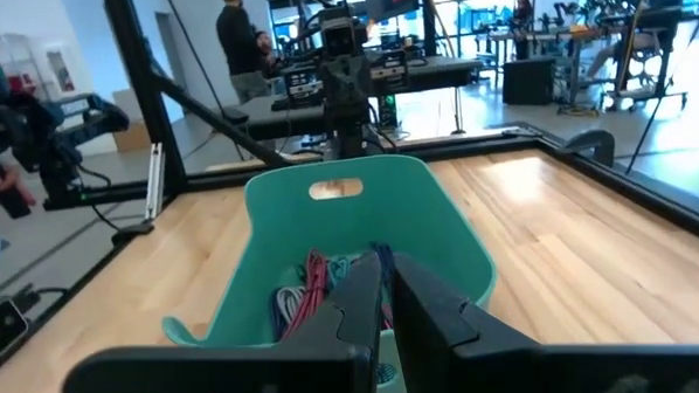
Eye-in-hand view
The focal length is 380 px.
Which is the more faraway one, point <28, 264> or point <589, 290>?
A) point <589, 290>
B) point <28, 264>
Answer: B)
What's the depth of point <573, 14> in this frame?
A) 227.0 cm
B) 127.9 cm
C) 403.0 cm
Answer: C)
Straight-line distance, point <573, 14> to point <165, 328>?
A) 499.2 cm
B) 789.0 cm
Answer: A)
How far is point <306, 366> from me, looking through this camera?
A) 1.9 cm
B) 3.5 cm
Answer: B)
Estimate the camera's range to point <533, 50>.
A) 444.3 cm
B) 148.7 cm
C) 308.4 cm
D) 214.1 cm
Answer: A)
How far back is point <289, 225> relative to point <165, 328>, as seen by the camera?
A) 22.5 cm
B) 46.0 cm
Answer: A)
